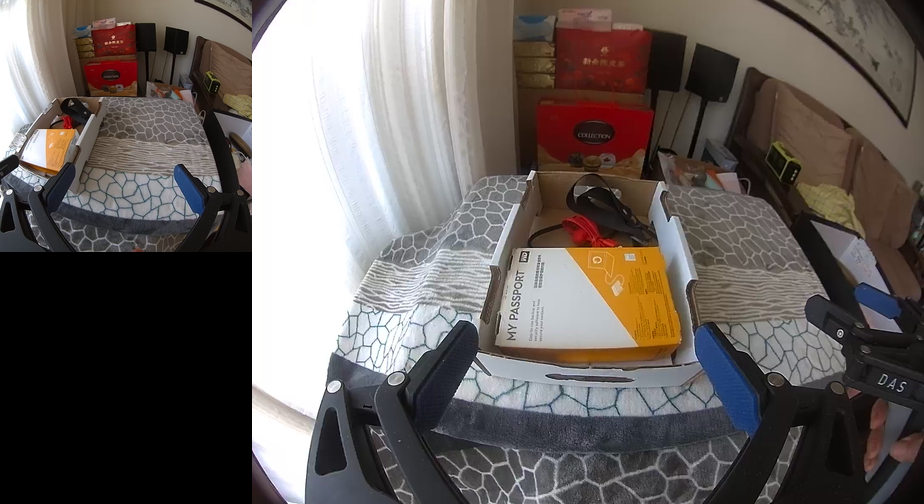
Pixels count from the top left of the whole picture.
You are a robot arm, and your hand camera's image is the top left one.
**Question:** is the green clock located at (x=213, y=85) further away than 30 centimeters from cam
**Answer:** yes

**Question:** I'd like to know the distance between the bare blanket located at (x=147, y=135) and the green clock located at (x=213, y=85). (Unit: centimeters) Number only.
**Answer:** 52.0

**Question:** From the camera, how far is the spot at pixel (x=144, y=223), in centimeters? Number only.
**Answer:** 15.3

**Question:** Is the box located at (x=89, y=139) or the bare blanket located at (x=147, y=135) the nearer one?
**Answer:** box

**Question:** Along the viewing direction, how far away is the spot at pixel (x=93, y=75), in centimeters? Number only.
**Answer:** 68.5

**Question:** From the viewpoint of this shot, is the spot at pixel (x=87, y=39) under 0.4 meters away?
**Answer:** no

